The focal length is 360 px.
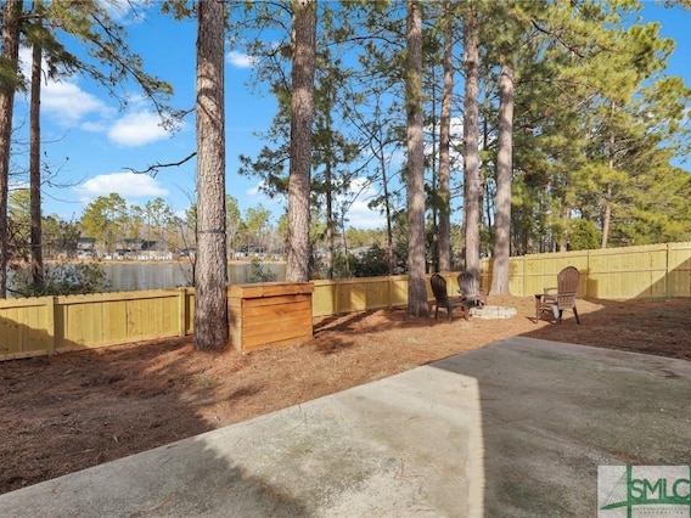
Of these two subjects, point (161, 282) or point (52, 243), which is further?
point (161, 282)

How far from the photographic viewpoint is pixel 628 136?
51.9 feet

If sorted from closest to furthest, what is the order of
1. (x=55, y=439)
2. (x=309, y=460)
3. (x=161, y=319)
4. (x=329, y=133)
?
(x=309, y=460)
(x=55, y=439)
(x=161, y=319)
(x=329, y=133)

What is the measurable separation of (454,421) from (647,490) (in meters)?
1.03

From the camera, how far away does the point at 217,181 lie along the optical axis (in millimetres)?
5151

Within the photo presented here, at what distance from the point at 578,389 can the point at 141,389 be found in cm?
436

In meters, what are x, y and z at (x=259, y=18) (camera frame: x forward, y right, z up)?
(7.26, -1.73, 4.81)

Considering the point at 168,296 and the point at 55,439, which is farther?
the point at 168,296

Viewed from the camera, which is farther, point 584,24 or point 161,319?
point 584,24

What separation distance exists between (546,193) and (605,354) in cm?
1397

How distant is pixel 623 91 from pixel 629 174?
9.14m

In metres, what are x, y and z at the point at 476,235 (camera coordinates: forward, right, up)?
(10.68, 3.76, 0.68)

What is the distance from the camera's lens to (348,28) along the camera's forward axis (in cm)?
885

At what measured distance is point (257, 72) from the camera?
27.9 ft

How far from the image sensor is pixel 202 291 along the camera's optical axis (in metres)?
5.02

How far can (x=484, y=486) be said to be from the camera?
1793mm

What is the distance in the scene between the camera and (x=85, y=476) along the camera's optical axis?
195cm

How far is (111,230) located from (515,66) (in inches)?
1756

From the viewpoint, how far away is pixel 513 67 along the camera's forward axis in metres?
10.5

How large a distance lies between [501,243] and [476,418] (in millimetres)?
9905

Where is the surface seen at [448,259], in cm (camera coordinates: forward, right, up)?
(1258, 349, -3)

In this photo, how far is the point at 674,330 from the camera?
594cm

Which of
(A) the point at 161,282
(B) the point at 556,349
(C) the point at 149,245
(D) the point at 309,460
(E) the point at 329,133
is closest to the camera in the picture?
(D) the point at 309,460
